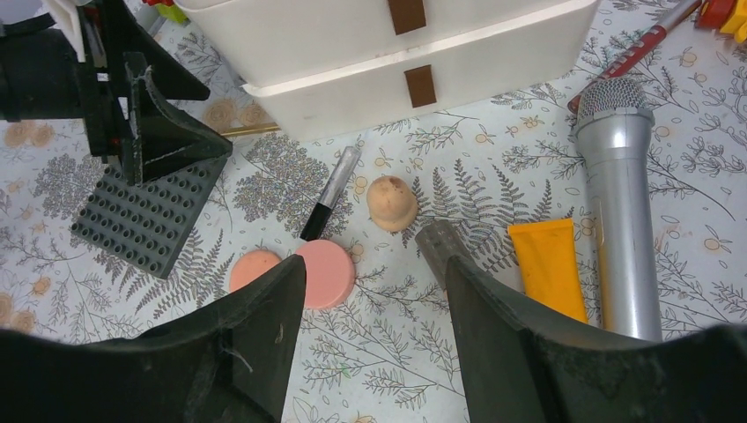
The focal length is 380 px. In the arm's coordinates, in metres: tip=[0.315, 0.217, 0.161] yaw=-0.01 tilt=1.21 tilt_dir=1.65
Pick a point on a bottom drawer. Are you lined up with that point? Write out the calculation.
Bottom drawer: at (520, 52)
Where the gripper would land, going straight down: (425, 302)
Gap right in the picture ≈ 0.084 m
Gap up in the picture ≈ 0.174 m
Picture right, in the arm's axes = (cos(yaw), sin(yaw)) = (cos(-0.01), sin(-0.01)) = (1.000, -0.010)
Picture up, in the arm's axes = (-sin(yaw), cos(yaw)) = (0.010, 1.000)
Move = gap right × picture right + gap up × picture up = 0.084 × (1.000, -0.010) + 0.174 × (0.010, 1.000) = (0.086, 0.173) m
Goal = tip + move = (0.315, 0.217) + (0.086, 0.173) = (0.401, 0.390) m
Length of the move = √(0.086² + 0.173²) = 0.193 m
Lined up (within 0.02 m)? 0.193 ≥ 0.02, so no
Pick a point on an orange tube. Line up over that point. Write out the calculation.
Orange tube: at (543, 240)
Where the gripper would land, going straight down: (425, 302)
Gap right in the picture ≈ 0.089 m
Gap up in the picture ≈ 0.041 m
Picture right, in the arm's axes = (cos(yaw), sin(yaw)) = (cos(-0.01), sin(-0.01)) = (1.000, -0.010)
Picture up, in the arm's axes = (-sin(yaw), cos(yaw)) = (0.010, 1.000)
Move = gap right × picture right + gap up × picture up = 0.089 × (1.000, -0.010) + 0.041 × (0.010, 1.000) = (0.089, 0.040) m
Goal = tip + move = (0.315, 0.217) + (0.089, 0.040) = (0.404, 0.257) m
Length of the move = √(0.089² + 0.040²) = 0.098 m
Already lined up (within 0.02 m)? 0.098 ≥ 0.02, so no
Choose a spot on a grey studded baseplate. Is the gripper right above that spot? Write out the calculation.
Grey studded baseplate: at (136, 220)
Where the gripper would land, going straight down: (425, 302)
Gap right in the picture ≈ -0.275 m
Gap up in the picture ≈ 0.083 m
Picture right, in the arm's axes = (cos(yaw), sin(yaw)) = (cos(-0.01), sin(-0.01)) = (1.000, -0.010)
Picture up, in the arm's axes = (-sin(yaw), cos(yaw)) = (0.010, 1.000)
Move = gap right × picture right + gap up × picture up = -0.275 × (1.000, -0.010) + 0.083 × (0.010, 1.000) = (-0.274, 0.086) m
Goal = tip + move = (0.315, 0.217) + (-0.274, 0.086) = (0.041, 0.303) m
Length of the move = √((-0.274)² + 0.086²) = 0.287 m
Lined up (within 0.02 m)? 0.287 ≥ 0.02, so no
